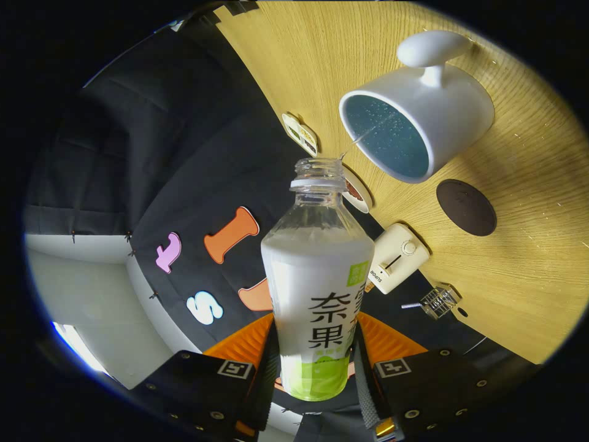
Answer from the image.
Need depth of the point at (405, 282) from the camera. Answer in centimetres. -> 64.0
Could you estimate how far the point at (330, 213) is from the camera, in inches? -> 3.8
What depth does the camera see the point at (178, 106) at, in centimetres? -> 80.1
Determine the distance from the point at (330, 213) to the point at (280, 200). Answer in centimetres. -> 73.9
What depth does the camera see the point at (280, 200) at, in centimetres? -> 82.5
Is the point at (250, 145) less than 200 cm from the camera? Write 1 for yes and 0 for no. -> 1
